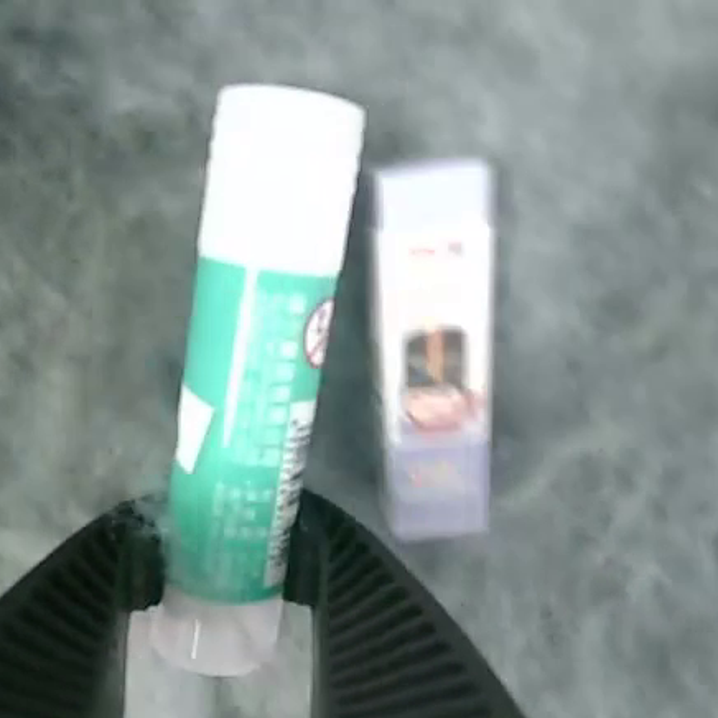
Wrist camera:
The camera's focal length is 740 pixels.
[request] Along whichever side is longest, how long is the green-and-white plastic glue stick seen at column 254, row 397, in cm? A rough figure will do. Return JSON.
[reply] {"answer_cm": 9}
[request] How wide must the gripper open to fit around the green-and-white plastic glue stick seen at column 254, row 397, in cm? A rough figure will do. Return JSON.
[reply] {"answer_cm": 2}
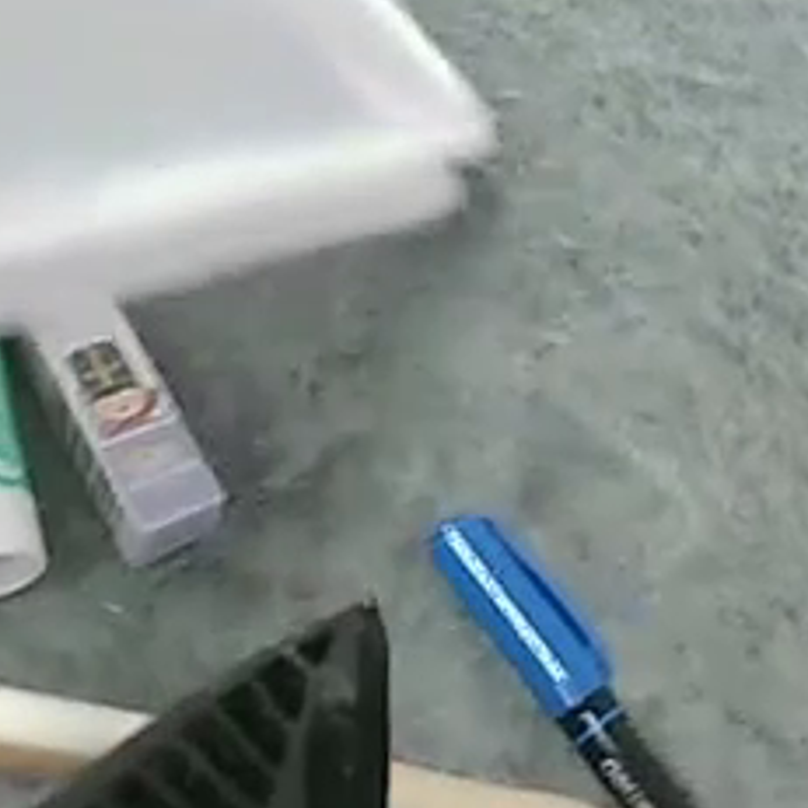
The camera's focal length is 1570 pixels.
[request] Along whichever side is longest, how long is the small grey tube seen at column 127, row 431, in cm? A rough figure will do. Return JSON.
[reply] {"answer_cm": 4}
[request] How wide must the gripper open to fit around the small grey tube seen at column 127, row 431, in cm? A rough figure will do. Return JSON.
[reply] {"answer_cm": 2}
